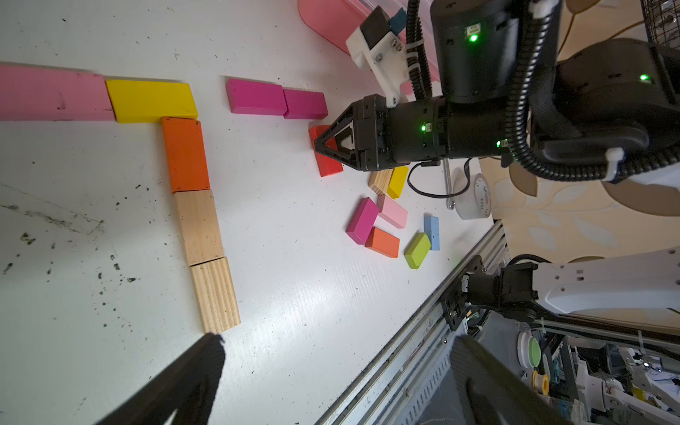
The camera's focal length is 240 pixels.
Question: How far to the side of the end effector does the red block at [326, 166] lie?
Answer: left: 1.6 cm

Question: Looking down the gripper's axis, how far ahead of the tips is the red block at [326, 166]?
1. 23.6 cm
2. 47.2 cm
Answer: 1. 23.6 cm

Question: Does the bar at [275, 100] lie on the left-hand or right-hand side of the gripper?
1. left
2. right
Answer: 1. left

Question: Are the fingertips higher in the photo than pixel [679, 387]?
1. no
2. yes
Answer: 2. yes

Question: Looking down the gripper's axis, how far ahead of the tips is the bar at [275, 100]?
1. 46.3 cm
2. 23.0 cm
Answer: 2. 23.0 cm

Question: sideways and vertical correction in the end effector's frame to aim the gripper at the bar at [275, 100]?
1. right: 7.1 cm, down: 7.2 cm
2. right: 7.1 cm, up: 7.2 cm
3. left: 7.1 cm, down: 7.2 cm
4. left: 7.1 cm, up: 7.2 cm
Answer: 4. left: 7.1 cm, up: 7.2 cm

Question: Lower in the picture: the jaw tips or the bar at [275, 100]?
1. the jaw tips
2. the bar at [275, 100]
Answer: 1. the jaw tips

